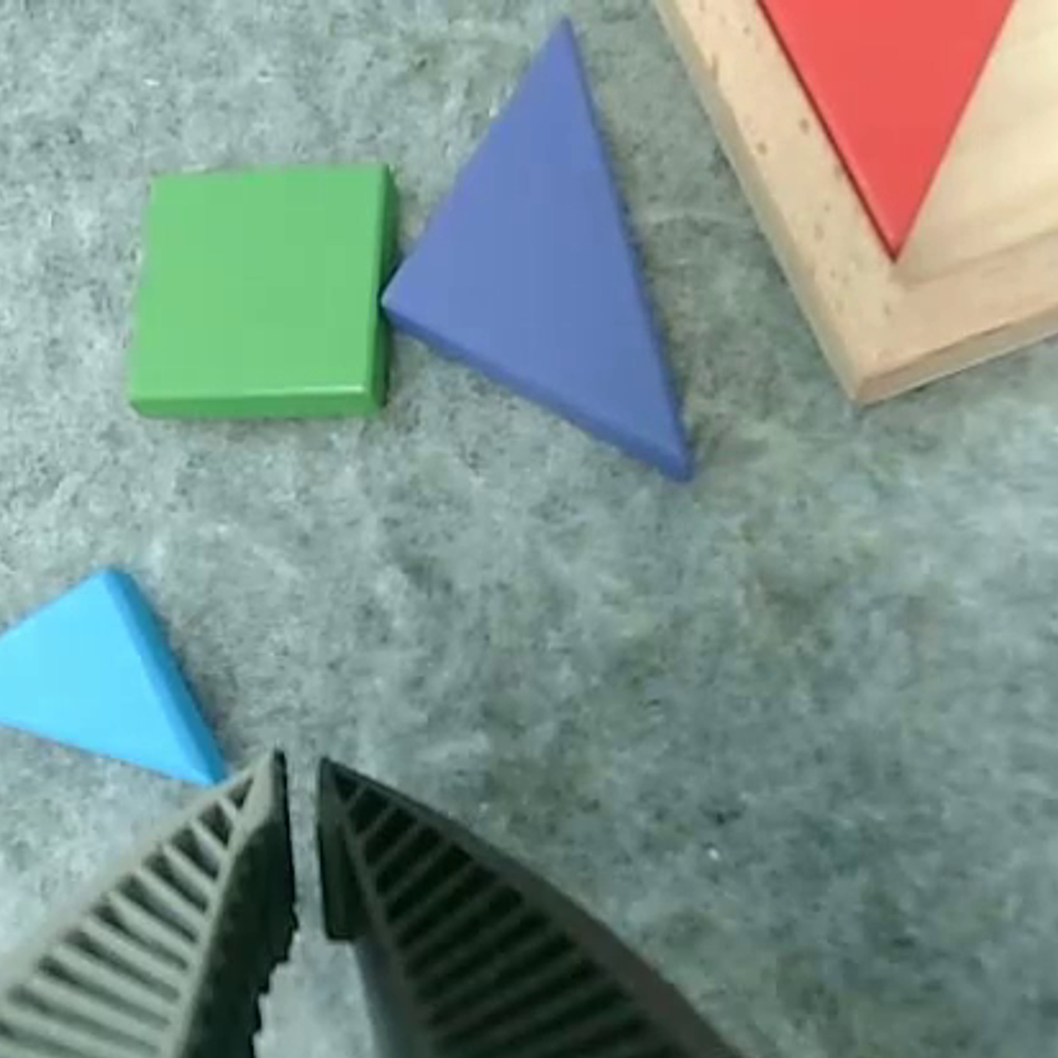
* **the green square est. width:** 3.7 centimetres.
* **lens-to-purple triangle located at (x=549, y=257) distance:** 16.5 centimetres.
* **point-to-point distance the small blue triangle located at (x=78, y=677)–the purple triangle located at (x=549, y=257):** 9.0 centimetres.
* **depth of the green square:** 17.1 centimetres.
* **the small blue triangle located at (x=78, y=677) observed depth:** 16.6 centimetres.
